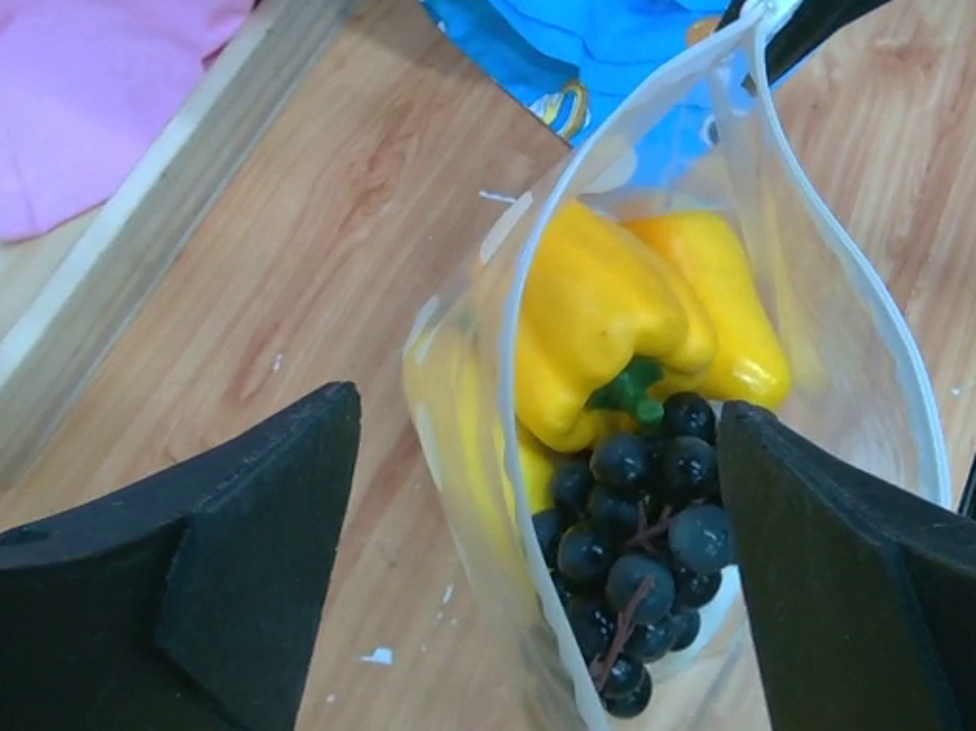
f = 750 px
Tell me whether the jaws would still fall short of the yellow pepper @ (603, 309) once pushed 84 mm along their axis.
no

Does the yellow pepper @ (603, 309) appear on the left or right relative to the tool tip?
right

